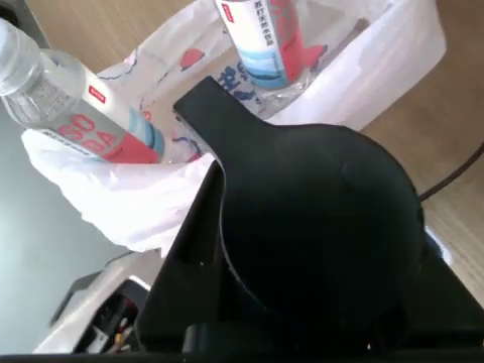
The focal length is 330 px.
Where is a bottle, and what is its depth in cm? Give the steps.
Pixel: (59, 101)
Edge pixels: (54, 137), (89, 72)
Size in the image = sqrt((89 - 54)^2 + (137 - 72)^2) = 74 px
True size ≈ 5.1 cm
Depth = focal length * true size / size in the image = 330 * 5.1 / 74 = 22.7 cm
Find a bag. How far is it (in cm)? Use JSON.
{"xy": [147, 197], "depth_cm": 25.1}
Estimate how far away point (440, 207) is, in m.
0.263
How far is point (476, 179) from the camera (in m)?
0.260
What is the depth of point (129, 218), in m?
0.275
